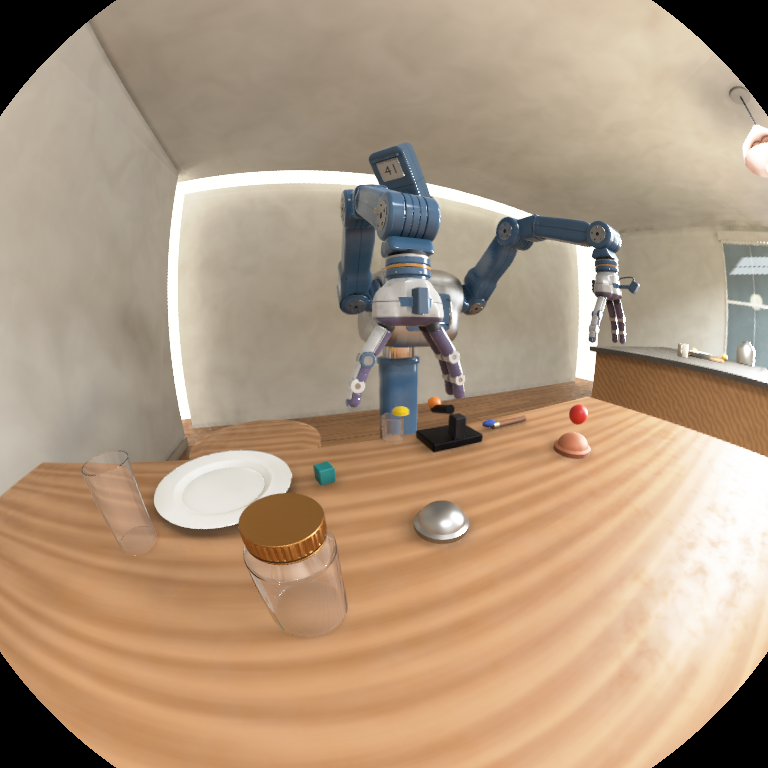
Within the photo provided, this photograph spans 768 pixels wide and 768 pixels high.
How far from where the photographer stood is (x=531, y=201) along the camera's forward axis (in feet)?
9.180

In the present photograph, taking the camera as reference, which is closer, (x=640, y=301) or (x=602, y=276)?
(x=602, y=276)

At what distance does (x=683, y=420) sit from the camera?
1.022 meters

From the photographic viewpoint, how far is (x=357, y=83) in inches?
42.35

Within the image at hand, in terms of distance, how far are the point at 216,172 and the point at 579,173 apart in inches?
144.87

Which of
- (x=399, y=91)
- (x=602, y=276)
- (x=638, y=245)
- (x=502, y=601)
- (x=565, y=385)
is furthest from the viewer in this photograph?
(x=565, y=385)

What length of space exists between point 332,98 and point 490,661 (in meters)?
2.501

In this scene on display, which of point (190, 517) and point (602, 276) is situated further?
point (602, 276)

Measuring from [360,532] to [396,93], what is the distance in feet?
7.693

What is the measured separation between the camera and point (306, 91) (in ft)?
3.603

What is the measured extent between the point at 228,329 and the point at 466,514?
296.9 cm

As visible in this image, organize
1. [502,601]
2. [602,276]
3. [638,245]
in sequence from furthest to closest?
[638,245] > [602,276] > [502,601]

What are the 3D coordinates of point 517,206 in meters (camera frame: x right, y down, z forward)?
(1.834, -2.438, 3.042)

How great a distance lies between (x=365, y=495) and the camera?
0.428 metres

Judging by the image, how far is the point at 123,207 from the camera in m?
0.993

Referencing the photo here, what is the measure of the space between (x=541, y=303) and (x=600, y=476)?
14.336 ft

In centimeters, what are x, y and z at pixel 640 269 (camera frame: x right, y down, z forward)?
(399.7, -178.4, 284.1)

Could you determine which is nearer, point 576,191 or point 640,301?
point 576,191

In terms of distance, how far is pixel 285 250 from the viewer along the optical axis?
2655 millimetres

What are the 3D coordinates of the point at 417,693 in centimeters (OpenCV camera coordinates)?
(2.7, 24.5, 12.5)

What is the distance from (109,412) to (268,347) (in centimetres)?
186.6

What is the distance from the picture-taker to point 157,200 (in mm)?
1422

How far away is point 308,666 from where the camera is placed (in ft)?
0.487
